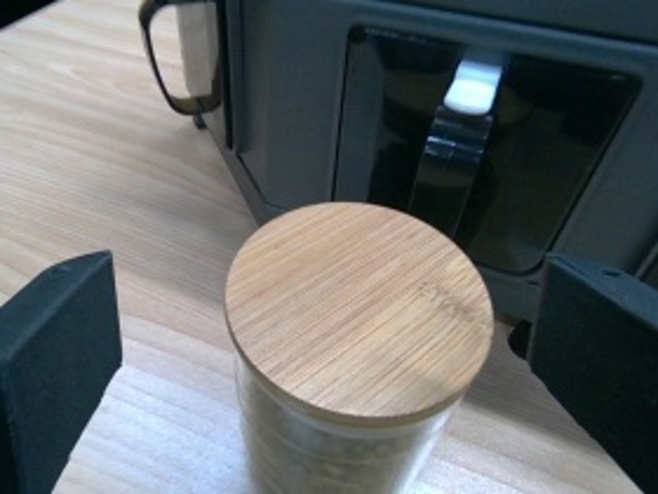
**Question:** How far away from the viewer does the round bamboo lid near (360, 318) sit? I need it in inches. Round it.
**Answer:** 5 inches

